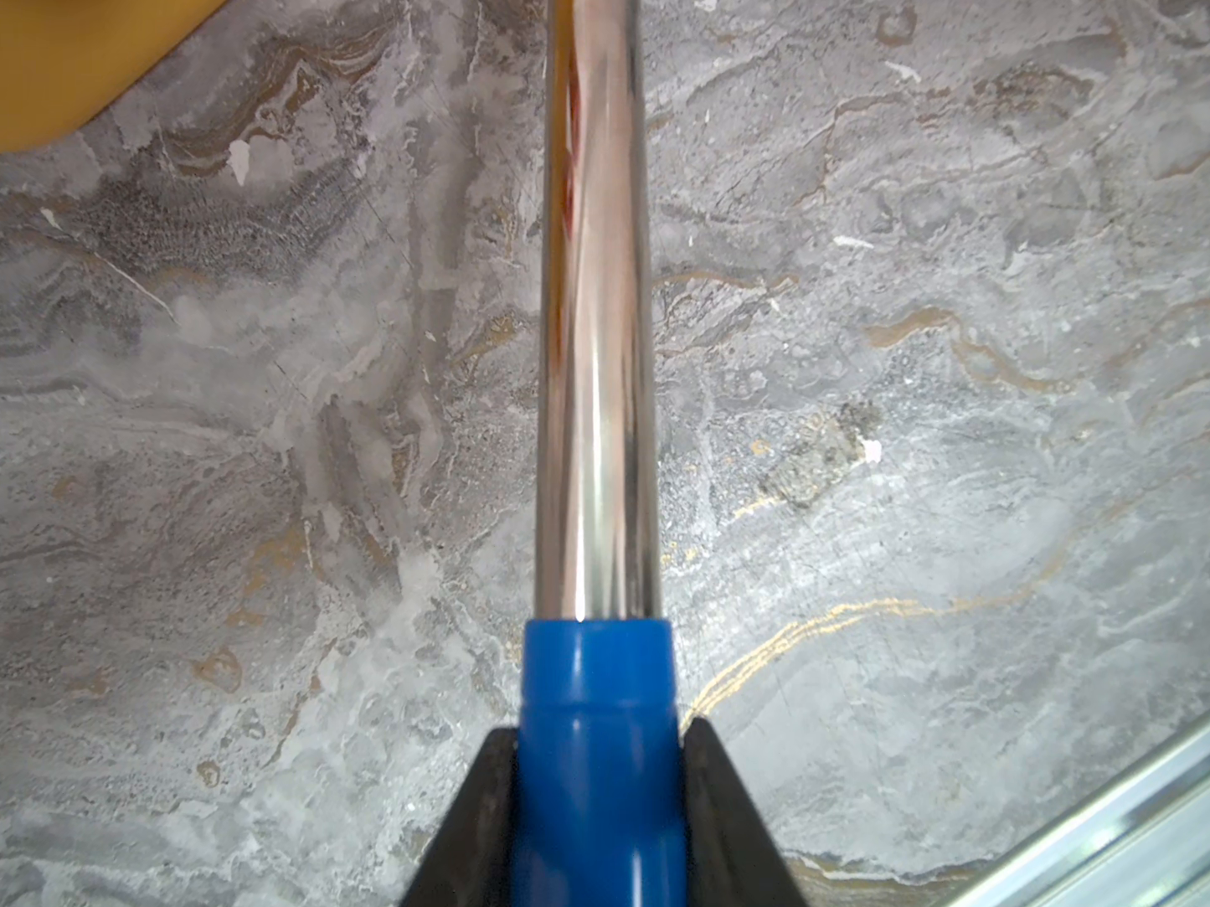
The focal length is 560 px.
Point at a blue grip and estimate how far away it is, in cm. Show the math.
Position in the image: (598, 839)
Edges: (517, 768), (679, 768)
Size in pixels = 679 - 517 = 162 px
Physical size ~ 2.2 cm
Depth = focal length * physical size / size in pixels = 560 * 2.2 / 162 = 7.6 cm
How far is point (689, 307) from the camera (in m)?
0.186
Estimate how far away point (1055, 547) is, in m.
0.196
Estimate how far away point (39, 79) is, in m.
0.141
